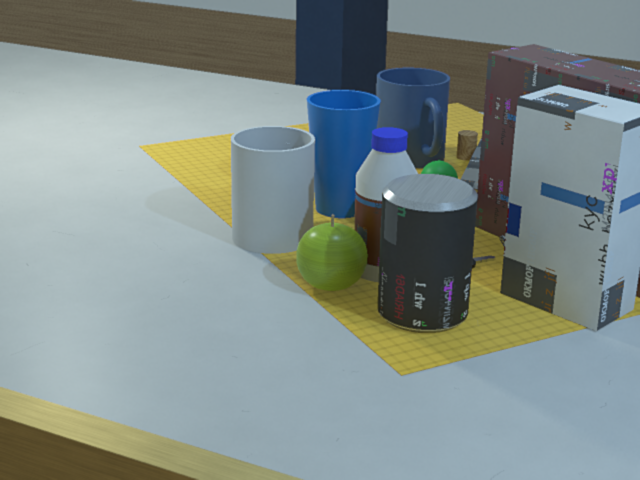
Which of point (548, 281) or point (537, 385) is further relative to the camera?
point (548, 281)

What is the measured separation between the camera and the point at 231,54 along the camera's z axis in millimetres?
5367

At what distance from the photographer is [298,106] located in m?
1.45

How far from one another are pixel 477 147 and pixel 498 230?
8.77 inches

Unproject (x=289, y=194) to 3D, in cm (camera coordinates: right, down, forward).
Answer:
(-2.7, -4.1, 98.4)

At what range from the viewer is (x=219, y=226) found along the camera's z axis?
1.06 metres

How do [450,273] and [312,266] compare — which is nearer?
[450,273]

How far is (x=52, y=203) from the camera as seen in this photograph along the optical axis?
3.644ft

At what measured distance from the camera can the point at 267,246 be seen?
3.282ft

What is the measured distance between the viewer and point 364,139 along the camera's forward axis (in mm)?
1053

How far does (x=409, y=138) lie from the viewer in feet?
3.98

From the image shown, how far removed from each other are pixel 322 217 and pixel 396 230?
0.837 feet

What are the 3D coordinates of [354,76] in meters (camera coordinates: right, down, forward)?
(0.114, -0.538, 3.603)

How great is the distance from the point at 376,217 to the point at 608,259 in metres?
0.20

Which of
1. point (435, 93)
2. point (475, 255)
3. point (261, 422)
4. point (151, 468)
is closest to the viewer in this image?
point (151, 468)

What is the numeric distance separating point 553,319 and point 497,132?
0.21m

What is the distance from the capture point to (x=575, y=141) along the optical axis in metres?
0.84
